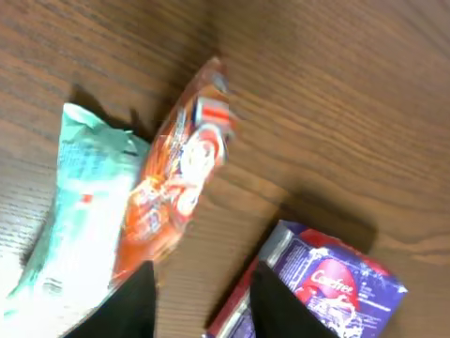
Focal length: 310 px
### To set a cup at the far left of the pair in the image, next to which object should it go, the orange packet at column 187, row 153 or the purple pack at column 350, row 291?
the orange packet

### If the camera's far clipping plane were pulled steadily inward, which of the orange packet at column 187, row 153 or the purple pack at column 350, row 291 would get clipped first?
the purple pack

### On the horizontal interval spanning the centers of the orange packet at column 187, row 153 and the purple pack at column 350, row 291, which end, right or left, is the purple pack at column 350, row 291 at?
right

